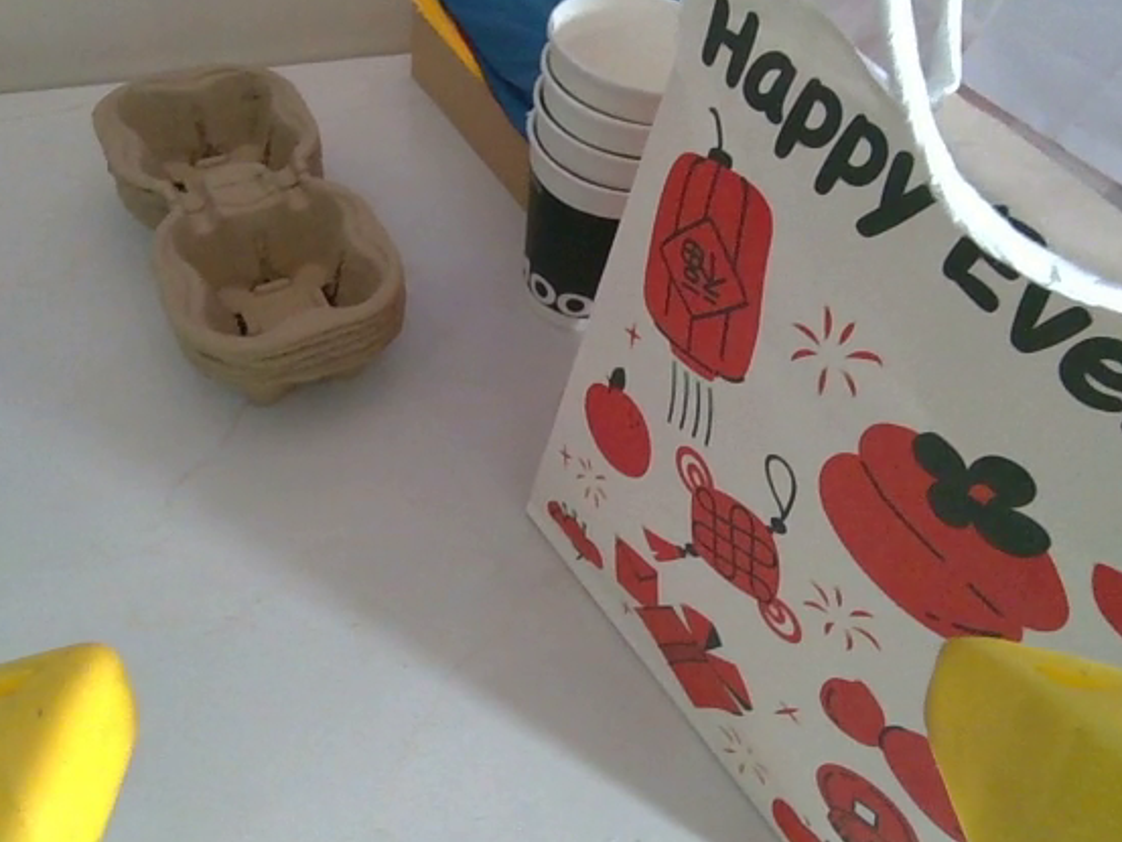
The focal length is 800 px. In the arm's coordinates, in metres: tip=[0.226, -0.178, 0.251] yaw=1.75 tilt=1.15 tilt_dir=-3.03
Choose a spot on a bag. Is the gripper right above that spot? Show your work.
Bag: pixel (879, 408)
Going straight down, the gripper lands: below the image
Offset right in the image ≈ 0.085 m
Offset up in the image ≈ 0.075 m
Image right, in the arm's axes = (cos(yaw), sin(yaw)) = (cos(1.75), sin(1.75)) = (-0.178, 0.984)
Image up, in the arm's axes = (-sin(yaw), cos(yaw)) = (-0.984, -0.178)
Move = offset right * image right + offset up * image up = 0.085 * (-0.178, 0.984) + 0.075 * (-0.984, -0.178) = (-0.089, 0.070) m
Goal = tip + move = (0.226, -0.178) + (-0.089, 0.070) = (0.137, -0.108) m
Distance to move = sqrt((-0.089)^2 + 0.070^2) = 0.113 m
Lined up (within 0.02 m)? 0.113 >= 0.02, so no
